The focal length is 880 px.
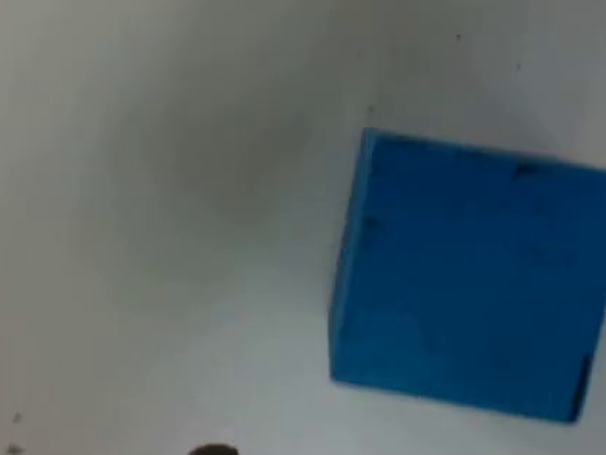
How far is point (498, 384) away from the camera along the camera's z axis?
176 mm

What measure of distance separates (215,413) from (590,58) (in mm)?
127

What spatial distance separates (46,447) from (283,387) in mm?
64

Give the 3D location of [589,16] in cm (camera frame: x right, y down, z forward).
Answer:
(6.7, -5.0, 21.4)

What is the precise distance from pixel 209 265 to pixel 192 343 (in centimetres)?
2.1

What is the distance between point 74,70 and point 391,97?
7.8 centimetres

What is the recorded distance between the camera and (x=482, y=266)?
0.174m

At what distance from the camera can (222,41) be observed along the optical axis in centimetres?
21.6

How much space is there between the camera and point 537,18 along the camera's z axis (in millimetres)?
214

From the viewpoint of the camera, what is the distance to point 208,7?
0.216m

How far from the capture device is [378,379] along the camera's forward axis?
0.583 ft

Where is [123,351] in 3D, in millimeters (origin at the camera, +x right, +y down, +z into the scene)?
(-46, 32, 224)

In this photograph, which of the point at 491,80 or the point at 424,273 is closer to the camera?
the point at 424,273

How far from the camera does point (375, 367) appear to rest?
0.177 m

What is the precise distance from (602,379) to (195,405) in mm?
103

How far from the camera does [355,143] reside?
8.58 inches

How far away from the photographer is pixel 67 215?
0.221 metres

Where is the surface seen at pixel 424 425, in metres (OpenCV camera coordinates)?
(0.031, 0.051, 0.224)

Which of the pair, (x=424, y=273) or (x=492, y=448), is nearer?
(x=424, y=273)
